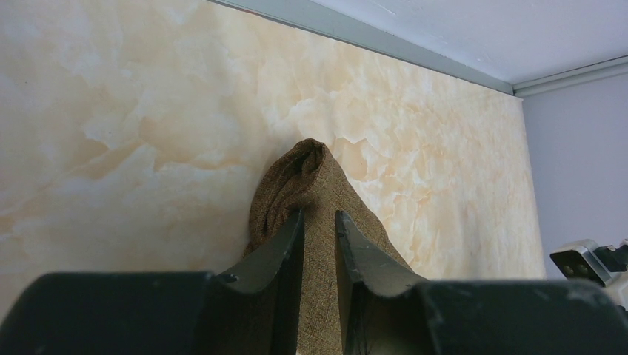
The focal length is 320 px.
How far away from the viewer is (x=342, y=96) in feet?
0.690

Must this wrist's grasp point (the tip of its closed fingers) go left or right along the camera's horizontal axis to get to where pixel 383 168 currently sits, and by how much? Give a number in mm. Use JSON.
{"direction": "right", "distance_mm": 48}

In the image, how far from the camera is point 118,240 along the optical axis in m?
0.108

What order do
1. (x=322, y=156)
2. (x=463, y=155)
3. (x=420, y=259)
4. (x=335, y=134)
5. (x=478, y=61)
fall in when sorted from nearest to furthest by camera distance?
(x=322, y=156)
(x=335, y=134)
(x=420, y=259)
(x=463, y=155)
(x=478, y=61)

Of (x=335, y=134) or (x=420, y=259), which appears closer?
(x=335, y=134)

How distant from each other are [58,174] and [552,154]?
853mm

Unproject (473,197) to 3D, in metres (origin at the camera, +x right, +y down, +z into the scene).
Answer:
(0.186, 0.024, 0.383)

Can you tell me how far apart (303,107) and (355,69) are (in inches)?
2.57

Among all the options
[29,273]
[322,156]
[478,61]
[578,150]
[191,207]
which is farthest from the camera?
[578,150]

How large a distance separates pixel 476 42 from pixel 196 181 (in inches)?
15.51

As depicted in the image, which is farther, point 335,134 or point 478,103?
point 478,103

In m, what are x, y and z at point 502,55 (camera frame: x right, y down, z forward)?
(0.274, -0.182, 0.474)

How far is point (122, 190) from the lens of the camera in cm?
11.0

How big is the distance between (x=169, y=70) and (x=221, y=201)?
5.7cm

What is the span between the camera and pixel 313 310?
146mm

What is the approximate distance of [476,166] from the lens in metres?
0.405

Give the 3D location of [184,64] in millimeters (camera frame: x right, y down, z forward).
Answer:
(-56, -47, 131)

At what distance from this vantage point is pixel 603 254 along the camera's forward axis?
0.997 feet

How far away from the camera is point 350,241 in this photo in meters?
0.105

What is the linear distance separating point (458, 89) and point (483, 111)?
97 millimetres

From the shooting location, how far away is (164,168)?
0.122 m

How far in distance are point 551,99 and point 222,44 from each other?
0.783m

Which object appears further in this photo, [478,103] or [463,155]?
[478,103]

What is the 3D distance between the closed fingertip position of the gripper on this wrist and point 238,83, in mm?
74

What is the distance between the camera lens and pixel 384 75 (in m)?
0.253

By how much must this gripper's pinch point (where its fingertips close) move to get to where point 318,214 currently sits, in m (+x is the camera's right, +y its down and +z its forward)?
(-0.001, -0.002, 0.003)

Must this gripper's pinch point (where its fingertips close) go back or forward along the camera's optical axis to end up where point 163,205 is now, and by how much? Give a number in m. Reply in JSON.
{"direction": "back", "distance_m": 0.029}
